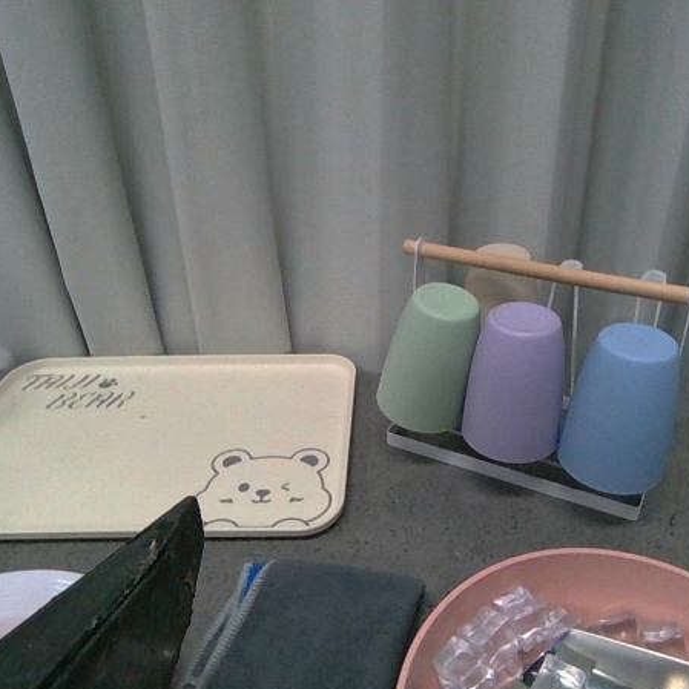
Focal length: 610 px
Seen in this image, does the gripper lie left or right of the plate at pixel <596, 583>?
a. left b. right
=> a
Down or up in the image: which way moves the gripper away from the plate at pixel <596, 583>?
a. up b. down
=> a
The plate at pixel <596, 583> is the goal; which way does the cup rack at pixel <545, 476> move relative to the camera: farther or closer?
a. closer b. farther
=> a
In the image, does the cup rack at pixel <545, 476> appear up or down from the plate at pixel <596, 583>?
a. up b. down
=> a
Is the grey cloth at pixel <306, 648> down or up from the cup rack at pixel <545, 476> as it appears in the image?
a. up b. down
=> b
Determine whether the gripper lies to the right or left of the grey cloth at pixel <306, 648> in image coordinates.
a. left b. right
=> b
Moving the grey cloth at pixel <306, 648> horizontally to reach the cup rack at pixel <545, 476>: right or left?
a. left b. right
=> b
